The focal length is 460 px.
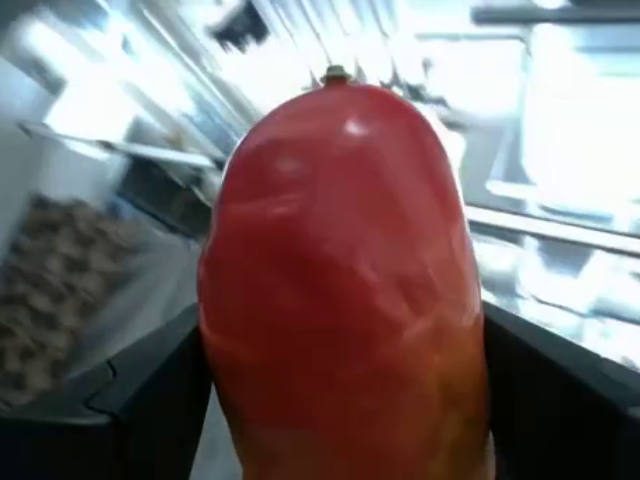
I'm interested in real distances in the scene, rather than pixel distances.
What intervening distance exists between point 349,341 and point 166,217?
343.5 centimetres

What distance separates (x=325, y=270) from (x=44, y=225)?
279.7 cm

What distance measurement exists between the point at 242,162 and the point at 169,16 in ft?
8.341

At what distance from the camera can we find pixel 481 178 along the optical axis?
2.451m

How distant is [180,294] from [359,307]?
209.2cm

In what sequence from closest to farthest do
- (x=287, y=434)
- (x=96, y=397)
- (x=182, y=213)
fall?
(x=96, y=397) < (x=287, y=434) < (x=182, y=213)

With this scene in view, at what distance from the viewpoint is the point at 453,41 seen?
1955 mm

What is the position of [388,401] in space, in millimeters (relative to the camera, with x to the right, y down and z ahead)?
(12, 28, 80)

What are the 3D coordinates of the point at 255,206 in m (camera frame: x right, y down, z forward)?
(-0.012, -0.006, 0.084)

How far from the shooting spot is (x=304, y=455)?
84mm

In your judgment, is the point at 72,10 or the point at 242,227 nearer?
the point at 242,227

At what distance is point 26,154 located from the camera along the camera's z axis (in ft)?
9.097

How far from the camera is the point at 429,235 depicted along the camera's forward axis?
0.277ft

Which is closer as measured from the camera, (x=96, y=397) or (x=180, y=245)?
(x=96, y=397)

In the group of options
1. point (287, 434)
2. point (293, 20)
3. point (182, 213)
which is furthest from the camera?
point (182, 213)

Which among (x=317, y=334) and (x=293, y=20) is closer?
(x=317, y=334)

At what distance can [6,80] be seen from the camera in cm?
261.6

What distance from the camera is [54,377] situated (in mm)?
2014

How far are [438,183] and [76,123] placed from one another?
10.758 feet

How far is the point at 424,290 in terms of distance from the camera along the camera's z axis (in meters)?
0.082

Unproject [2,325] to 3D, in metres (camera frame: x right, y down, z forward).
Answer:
(-1.623, 0.437, 2.207)

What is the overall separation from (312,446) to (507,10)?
1963 millimetres

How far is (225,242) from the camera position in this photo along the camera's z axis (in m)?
0.086
